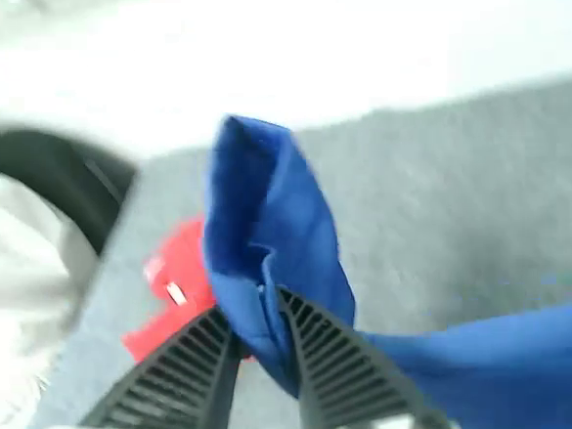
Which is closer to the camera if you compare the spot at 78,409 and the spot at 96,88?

The spot at 78,409.

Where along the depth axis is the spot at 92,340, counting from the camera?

53.2cm.

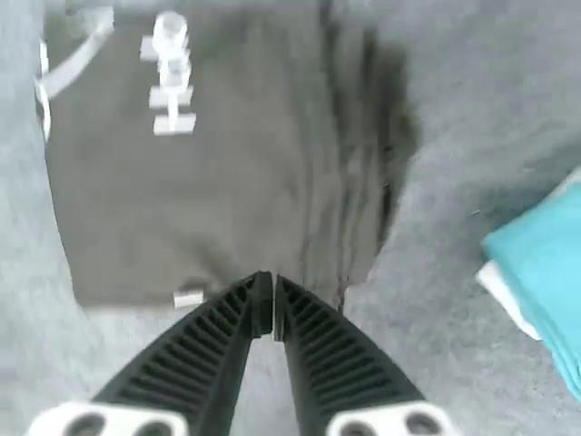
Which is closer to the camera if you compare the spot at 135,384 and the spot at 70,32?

The spot at 135,384.

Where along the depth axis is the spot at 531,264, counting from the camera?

19.6cm.

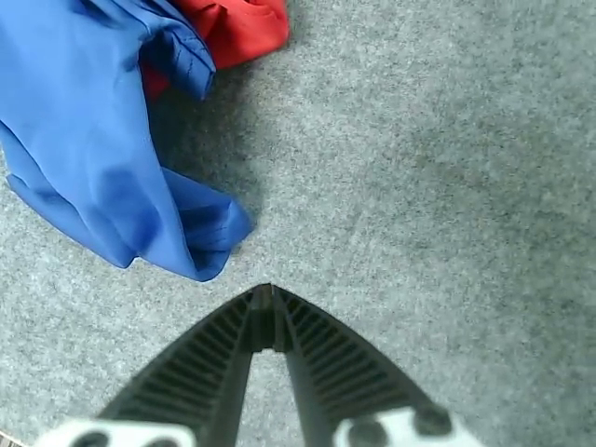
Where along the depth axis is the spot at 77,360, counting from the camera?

28.1cm.

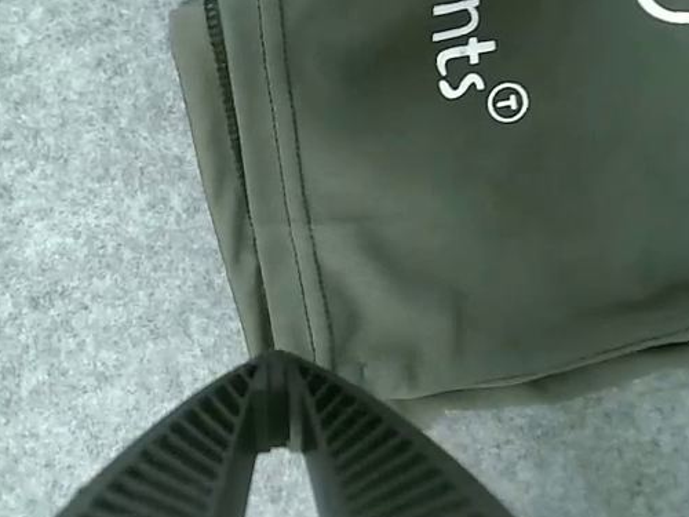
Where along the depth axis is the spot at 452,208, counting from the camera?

19.7cm.

